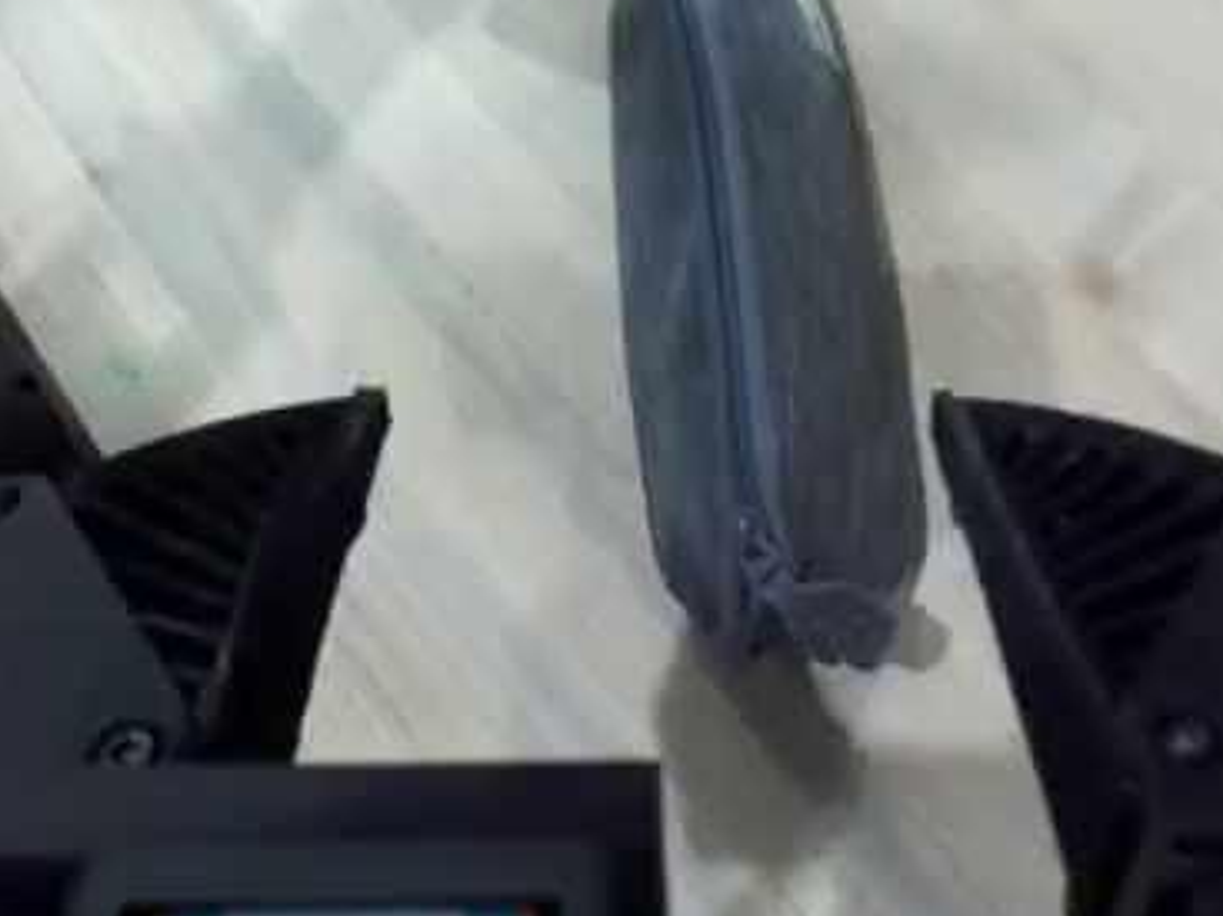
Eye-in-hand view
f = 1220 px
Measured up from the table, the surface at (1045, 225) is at 0 mm.
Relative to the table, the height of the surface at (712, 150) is 93 mm.
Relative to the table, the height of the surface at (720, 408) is 88 mm.
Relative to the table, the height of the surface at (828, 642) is 71 mm.
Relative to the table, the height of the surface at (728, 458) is 89 mm.
